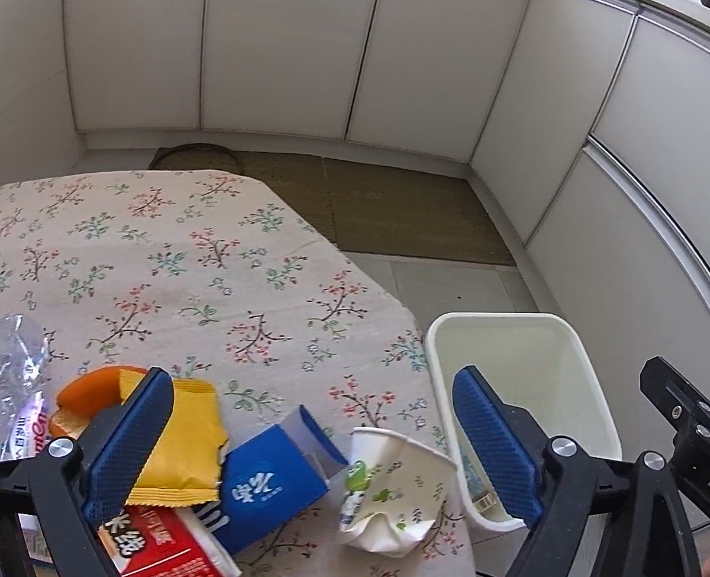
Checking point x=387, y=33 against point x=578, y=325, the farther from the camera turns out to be point x=387, y=33.
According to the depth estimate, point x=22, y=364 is 183 millimetres from the camera.
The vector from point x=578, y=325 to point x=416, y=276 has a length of 379 millimetres.
